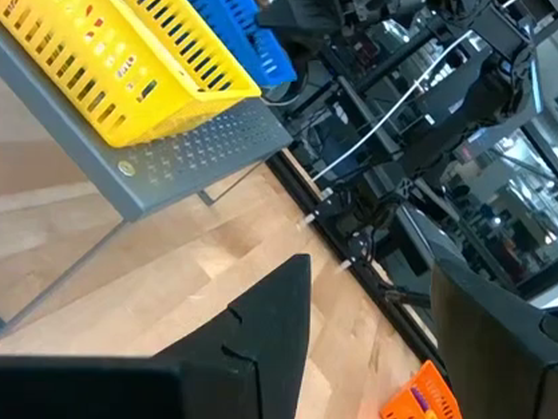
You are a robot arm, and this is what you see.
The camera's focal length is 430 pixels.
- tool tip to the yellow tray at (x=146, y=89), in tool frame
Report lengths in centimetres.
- Left: 9.3 centimeters / up: 3.5 centimeters / forward: 10.5 centimeters.
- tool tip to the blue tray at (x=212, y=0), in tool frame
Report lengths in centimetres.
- Left: 10.9 centimeters / up: 8.8 centimeters / forward: 30.4 centimeters.
